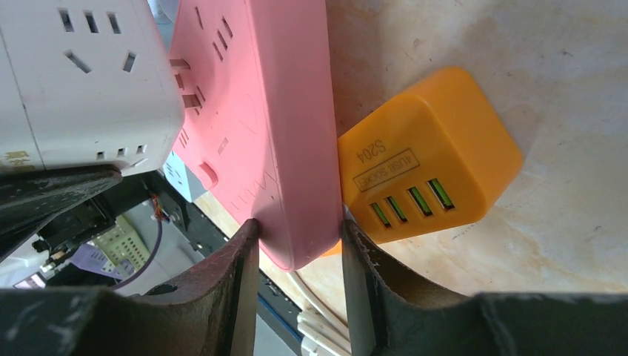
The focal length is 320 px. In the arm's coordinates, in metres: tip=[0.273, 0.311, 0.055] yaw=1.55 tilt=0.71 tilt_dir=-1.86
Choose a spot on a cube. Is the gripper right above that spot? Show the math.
Cube: pixel (81, 89)
Going straight down, the gripper lands at: (305, 224)
Gap right in the picture ≈ -0.042 m
Gap up in the picture ≈ 0.072 m
Picture right, in the arm's axes = (cos(yaw), sin(yaw)) = (cos(1.55), sin(1.55)) = (0.021, 1.000)
Picture up, in the arm's axes = (-sin(yaw), cos(yaw)) = (-1.000, 0.021)
Move = gap right × picture right + gap up × picture up = -0.042 × (0.021, 1.000) + 0.072 × (-1.000, 0.021) = (-0.073, -0.040) m
Goal = tip + move = (0.273, 0.311) + (-0.073, -0.040) = (0.200, 0.271) m
Distance to move = √((-0.073)² + (-0.040)²) = 0.083 m
Lined up (within 0.02 m)? 0.083 ≥ 0.02, so no
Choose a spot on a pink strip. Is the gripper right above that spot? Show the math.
Pink strip: pixel (259, 126)
Going straight down, the gripper lands at: (305, 224)
Gap right in the picture ≈ -0.010 m
Gap up in the picture ≈ 0.055 m
Picture right, in the arm's axes = (cos(yaw), sin(yaw)) = (cos(1.55), sin(1.55)) = (0.021, 1.000)
Picture up, in the arm's axes = (-sin(yaw), cos(yaw)) = (-1.000, 0.021)
Move = gap right × picture right + gap up × picture up = -0.010 × (0.021, 1.000) + 0.055 × (-1.000, 0.021) = (-0.055, -0.009) m
Goal = tip + move = (0.273, 0.311) + (-0.055, -0.009) = (0.218, 0.302) m
Distance to move = √((-0.055)² + (-0.009)²) = 0.056 m
Lined up (within 0.02 m)? 0.056 ≥ 0.02, so no
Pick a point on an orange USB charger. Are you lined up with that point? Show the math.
Orange USB charger: pixel (430, 155)
Going straight down, the gripper lands at: (305, 224)
Gap right in the picture ≈ 0.042 m
Gap up in the picture ≈ 0.053 m
Picture right, in the arm's axes = (cos(yaw), sin(yaw)) = (cos(1.55), sin(1.55)) = (0.021, 1.000)
Picture up, in the arm's axes = (-sin(yaw), cos(yaw)) = (-1.000, 0.021)
Move = gap right × picture right + gap up × picture up = 0.042 × (0.021, 1.000) + 0.053 × (-1.000, 0.021) = (-0.052, 0.043) m
Goal = tip + move = (0.273, 0.311) + (-0.052, 0.043) = (0.221, 0.354) m
Distance to move = √((-0.052)² + 0.043²) = 0.067 m
Lined up (within 0.02 m)? 0.067 ≥ 0.02, so no
